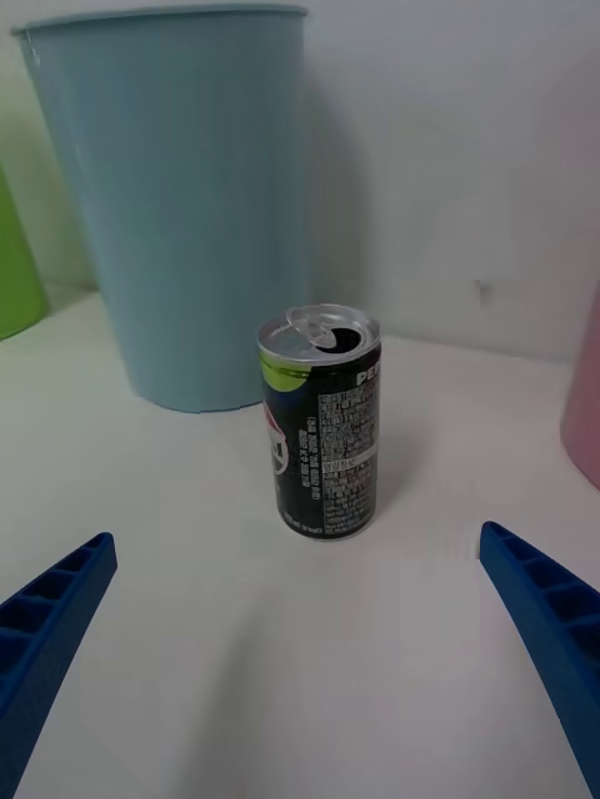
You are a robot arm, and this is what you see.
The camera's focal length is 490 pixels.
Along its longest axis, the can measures 0.11 m.
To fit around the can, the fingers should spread 0.05 m.
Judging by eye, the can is 0.20 m from the camera.
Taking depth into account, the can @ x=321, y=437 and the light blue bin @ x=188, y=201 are 0.15 m apart.
